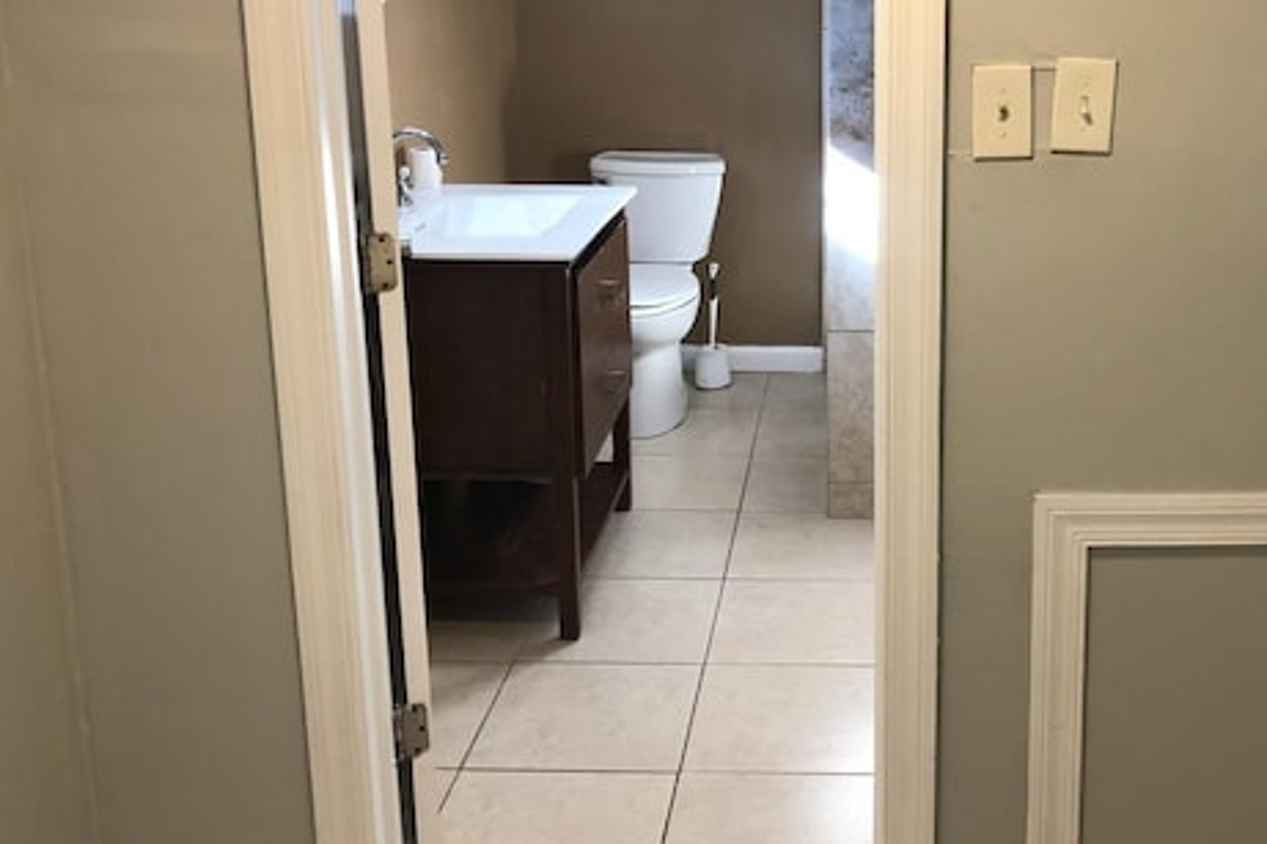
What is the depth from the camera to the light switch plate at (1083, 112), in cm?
177.7
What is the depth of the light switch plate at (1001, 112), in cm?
177.7
